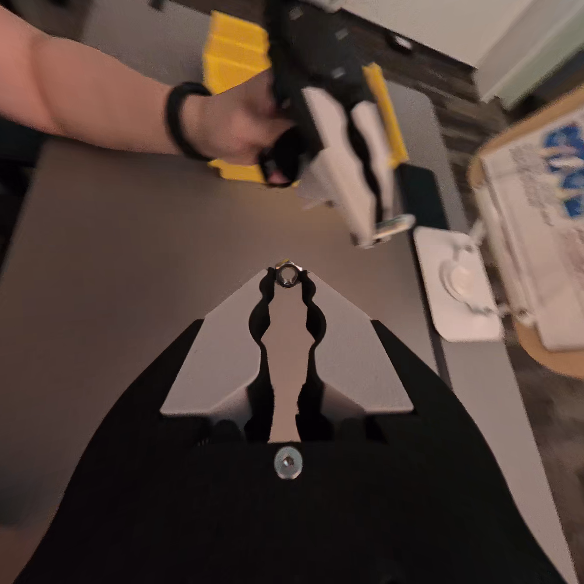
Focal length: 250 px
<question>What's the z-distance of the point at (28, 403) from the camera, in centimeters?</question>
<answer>~24 cm</answer>
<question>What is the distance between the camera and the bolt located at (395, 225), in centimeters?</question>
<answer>~15 cm</answer>
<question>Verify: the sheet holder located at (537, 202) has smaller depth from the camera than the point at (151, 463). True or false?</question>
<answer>false</answer>
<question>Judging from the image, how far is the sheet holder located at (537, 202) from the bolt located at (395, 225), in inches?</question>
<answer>~12 in</answer>
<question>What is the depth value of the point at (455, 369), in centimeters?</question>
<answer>~42 cm</answer>
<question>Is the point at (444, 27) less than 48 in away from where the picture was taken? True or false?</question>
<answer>false</answer>
